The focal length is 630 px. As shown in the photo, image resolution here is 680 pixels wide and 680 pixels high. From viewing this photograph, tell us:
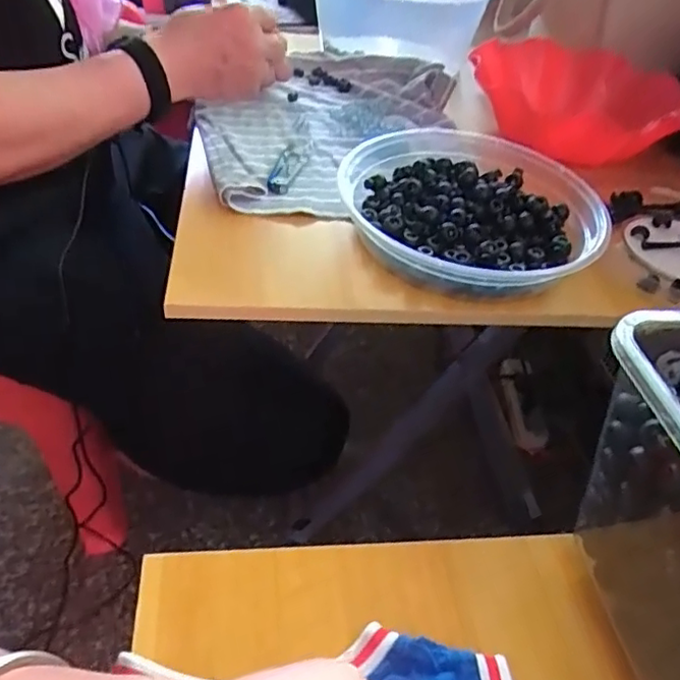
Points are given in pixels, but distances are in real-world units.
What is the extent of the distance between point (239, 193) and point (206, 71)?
0.170 m

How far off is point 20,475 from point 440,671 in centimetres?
85.2

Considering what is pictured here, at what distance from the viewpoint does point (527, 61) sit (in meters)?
0.892

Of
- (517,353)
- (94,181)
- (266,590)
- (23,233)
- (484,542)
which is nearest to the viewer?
(266,590)

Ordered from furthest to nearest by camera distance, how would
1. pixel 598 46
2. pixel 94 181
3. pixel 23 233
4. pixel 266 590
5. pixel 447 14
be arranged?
pixel 447 14, pixel 598 46, pixel 94 181, pixel 23 233, pixel 266 590

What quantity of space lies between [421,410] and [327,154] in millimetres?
322

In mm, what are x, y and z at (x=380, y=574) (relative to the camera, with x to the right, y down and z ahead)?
(21, 124, 335)

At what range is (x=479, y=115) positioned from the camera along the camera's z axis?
0.925 metres

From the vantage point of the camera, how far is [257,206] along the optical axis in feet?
1.713

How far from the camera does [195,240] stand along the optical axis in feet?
1.593

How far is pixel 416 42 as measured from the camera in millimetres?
1070

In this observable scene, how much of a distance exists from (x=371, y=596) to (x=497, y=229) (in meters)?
0.324

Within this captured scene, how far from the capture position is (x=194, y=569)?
0.324 metres

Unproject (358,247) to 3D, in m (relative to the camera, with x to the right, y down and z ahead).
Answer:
(0.015, -0.074, 0.511)

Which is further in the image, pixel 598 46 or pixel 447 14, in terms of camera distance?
pixel 447 14

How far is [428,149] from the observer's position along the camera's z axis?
59.9cm

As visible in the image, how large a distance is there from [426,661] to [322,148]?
1.587 feet

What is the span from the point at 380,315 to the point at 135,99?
30.4 cm

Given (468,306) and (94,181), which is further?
(94,181)

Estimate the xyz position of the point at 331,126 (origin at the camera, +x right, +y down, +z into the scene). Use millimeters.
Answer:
(-9, -232, 686)

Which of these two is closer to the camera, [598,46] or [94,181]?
[94,181]

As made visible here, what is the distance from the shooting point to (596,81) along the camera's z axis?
2.842 ft

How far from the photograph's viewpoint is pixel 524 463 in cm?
109.6
